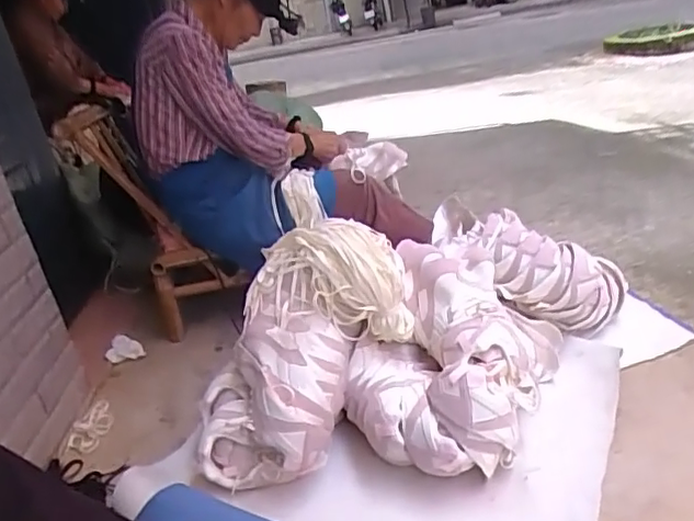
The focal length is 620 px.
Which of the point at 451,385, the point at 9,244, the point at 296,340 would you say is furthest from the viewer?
the point at 9,244

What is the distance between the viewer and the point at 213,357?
63.05 inches

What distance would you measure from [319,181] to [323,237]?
534 millimetres

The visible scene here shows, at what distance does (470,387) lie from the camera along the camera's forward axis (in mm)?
966

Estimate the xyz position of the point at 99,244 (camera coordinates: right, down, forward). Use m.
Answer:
(-0.738, -0.049, 1.886)

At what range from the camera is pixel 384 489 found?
1.106 metres

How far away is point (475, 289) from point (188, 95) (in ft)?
2.619

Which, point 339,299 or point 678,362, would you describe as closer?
point 339,299

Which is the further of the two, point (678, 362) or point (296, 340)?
point (678, 362)

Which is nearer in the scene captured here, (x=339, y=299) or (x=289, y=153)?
(x=339, y=299)

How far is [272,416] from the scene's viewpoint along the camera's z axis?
3.316 feet

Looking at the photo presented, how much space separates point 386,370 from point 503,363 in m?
0.225

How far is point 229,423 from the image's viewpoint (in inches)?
41.81

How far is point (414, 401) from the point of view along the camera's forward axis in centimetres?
103.4

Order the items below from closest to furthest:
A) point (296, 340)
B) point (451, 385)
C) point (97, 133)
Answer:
point (451, 385) → point (296, 340) → point (97, 133)

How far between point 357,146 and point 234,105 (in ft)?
1.336

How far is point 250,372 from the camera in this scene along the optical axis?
42.46 inches

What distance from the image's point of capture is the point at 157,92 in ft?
4.772

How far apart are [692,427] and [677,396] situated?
98mm

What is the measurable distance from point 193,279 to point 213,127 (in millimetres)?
394

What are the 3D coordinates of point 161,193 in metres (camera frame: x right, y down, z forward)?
(-0.448, -0.162, 1.523)

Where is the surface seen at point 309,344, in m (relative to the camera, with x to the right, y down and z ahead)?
(-0.064, 0.146, 1.087)

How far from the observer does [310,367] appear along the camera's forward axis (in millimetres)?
1056
